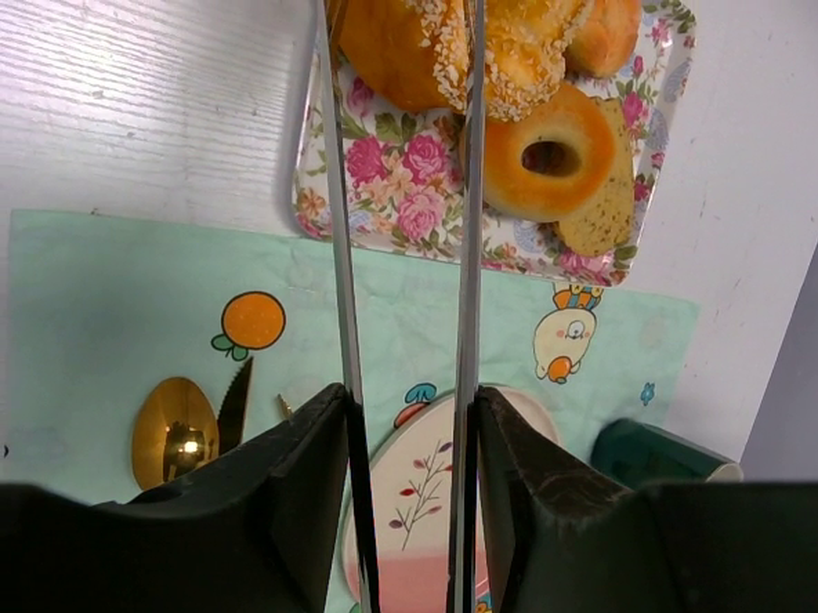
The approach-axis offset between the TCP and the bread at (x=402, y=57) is 16.9 centimetres.
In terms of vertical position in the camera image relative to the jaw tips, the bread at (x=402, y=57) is further up.
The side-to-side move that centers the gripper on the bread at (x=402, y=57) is 0.9 centimetres to the left.
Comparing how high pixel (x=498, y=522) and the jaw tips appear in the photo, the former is lower.
